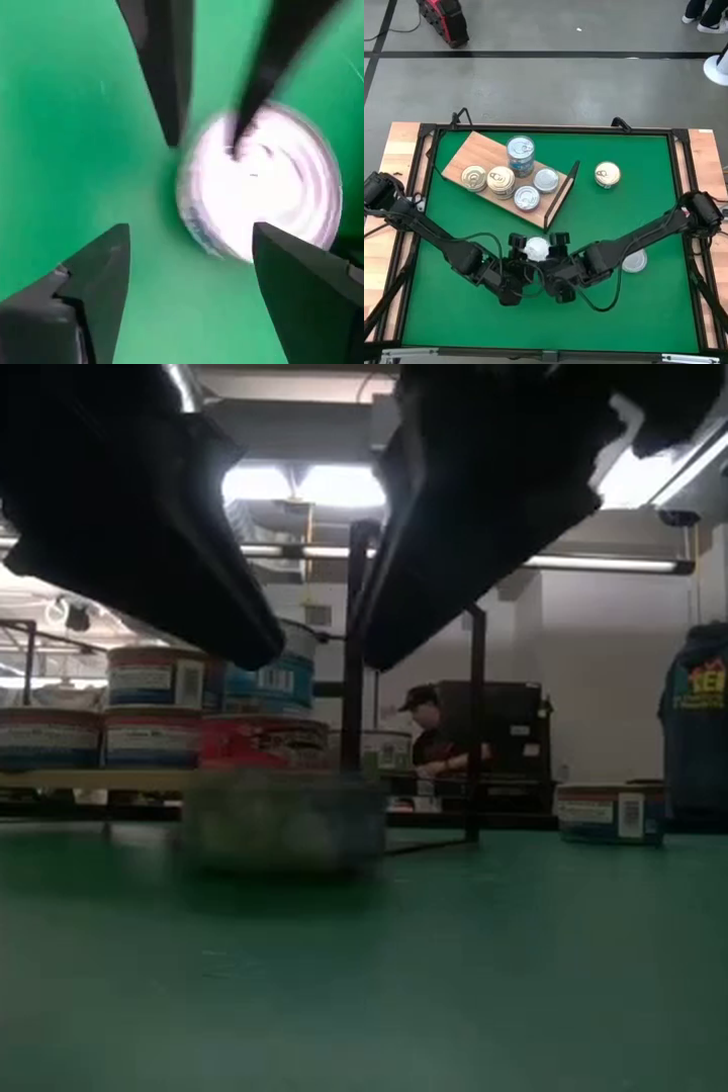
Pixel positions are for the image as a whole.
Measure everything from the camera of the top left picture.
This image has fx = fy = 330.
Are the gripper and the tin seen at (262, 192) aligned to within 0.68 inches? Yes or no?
no
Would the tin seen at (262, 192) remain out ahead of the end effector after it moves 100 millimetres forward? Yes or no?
no
